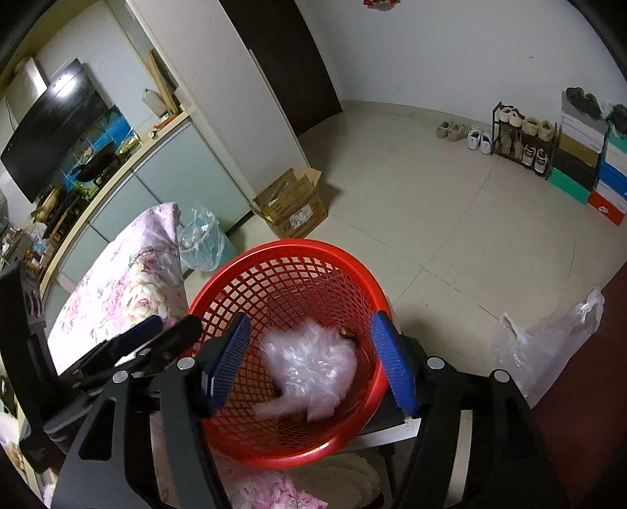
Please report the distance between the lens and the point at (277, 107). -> 91.5 cm.
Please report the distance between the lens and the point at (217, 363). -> 7.7 cm.
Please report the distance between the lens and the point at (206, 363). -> 7.6 cm.
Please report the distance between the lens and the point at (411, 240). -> 96.0 cm.
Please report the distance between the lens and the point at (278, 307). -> 28.7 cm.
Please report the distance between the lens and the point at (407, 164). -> 123.9 cm.
